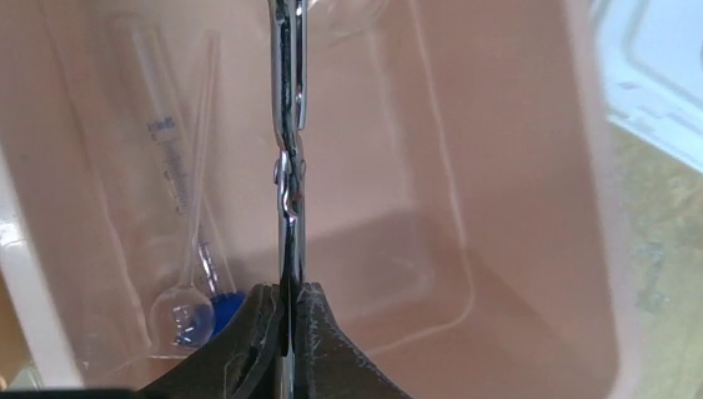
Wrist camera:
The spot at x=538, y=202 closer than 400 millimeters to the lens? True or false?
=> true
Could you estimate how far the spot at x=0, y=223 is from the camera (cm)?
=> approx. 14.6 centimeters
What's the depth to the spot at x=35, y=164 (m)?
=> approx. 0.167 meters
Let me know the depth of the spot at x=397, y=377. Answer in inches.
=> approx. 10.9 inches
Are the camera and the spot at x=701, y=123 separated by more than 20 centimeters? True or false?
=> true
